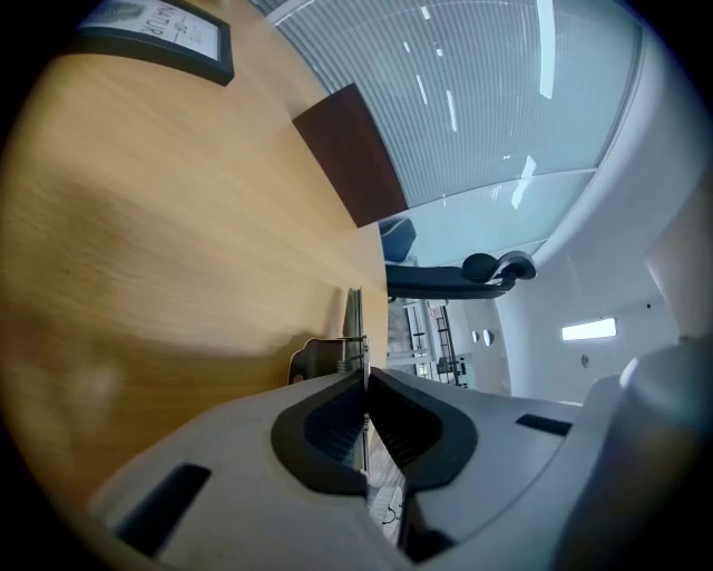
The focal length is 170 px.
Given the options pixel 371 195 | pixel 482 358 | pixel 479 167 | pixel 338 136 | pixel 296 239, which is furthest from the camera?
pixel 482 358

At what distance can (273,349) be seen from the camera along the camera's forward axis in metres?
0.104

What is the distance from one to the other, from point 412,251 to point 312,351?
5.064 feet

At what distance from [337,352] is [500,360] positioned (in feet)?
15.887

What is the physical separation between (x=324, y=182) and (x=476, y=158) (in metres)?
0.923

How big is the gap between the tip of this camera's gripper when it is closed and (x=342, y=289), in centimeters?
11.4

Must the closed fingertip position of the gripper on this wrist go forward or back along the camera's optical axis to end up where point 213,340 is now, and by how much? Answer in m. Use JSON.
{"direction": "back", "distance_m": 0.039}

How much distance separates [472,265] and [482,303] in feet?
12.968

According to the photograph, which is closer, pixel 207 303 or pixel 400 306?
pixel 207 303

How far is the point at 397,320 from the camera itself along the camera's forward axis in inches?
128.34

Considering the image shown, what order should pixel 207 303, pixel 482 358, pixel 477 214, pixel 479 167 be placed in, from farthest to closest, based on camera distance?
pixel 482 358 > pixel 477 214 > pixel 479 167 > pixel 207 303

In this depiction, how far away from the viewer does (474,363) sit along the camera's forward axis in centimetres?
353.4

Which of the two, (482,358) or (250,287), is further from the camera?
(482,358)

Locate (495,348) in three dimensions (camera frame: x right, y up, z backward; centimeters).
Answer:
(326.8, -149.6, -325.4)

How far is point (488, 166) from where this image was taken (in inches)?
26.35

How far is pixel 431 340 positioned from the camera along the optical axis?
1367 millimetres

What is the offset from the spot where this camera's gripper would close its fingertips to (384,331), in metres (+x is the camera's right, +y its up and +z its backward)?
(0.041, -0.033, -0.199)

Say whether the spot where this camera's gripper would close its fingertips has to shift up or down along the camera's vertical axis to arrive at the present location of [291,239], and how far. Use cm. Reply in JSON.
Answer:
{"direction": "up", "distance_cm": 9.7}

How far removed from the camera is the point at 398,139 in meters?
0.584

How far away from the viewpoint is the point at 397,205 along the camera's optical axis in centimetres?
26.4

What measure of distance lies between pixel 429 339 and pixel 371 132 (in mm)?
1509

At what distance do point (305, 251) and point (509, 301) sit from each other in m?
4.362

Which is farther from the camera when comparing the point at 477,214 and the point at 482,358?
the point at 482,358

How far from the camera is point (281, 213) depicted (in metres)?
0.141

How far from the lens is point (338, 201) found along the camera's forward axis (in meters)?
0.258

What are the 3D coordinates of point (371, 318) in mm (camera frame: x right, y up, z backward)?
(20, -52, -266)

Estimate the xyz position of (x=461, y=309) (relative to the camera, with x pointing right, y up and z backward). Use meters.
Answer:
(2.590, -0.586, -3.837)
